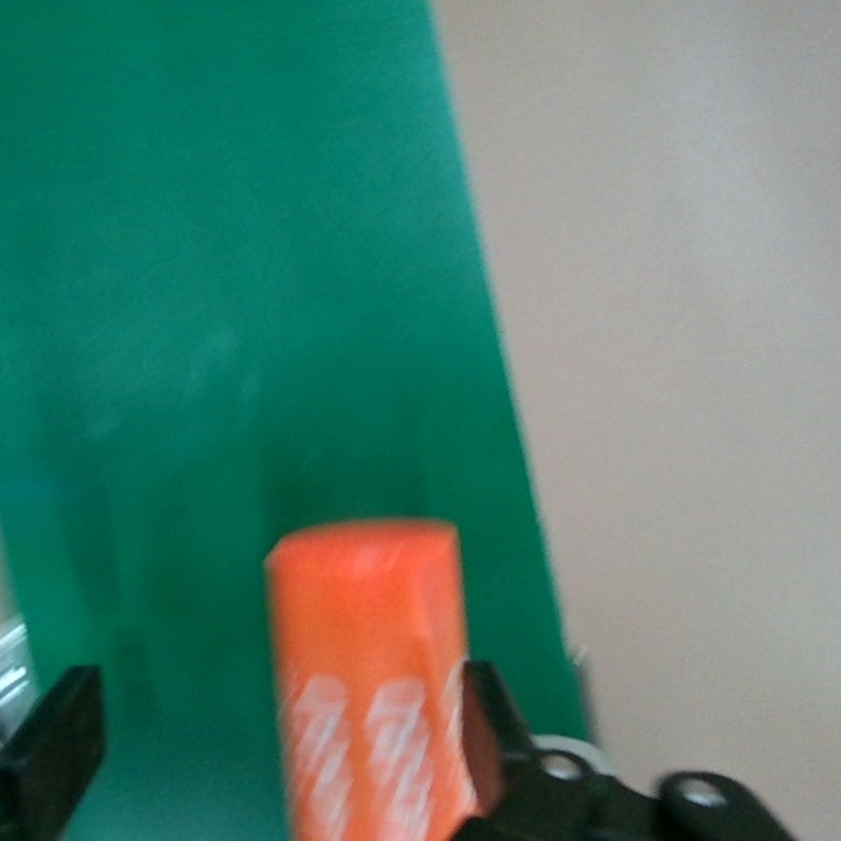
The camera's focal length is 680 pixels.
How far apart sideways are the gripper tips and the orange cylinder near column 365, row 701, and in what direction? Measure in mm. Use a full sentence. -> The sideways correction needed to align the end effector with the orange cylinder near column 365, row 701 is 19 mm right.
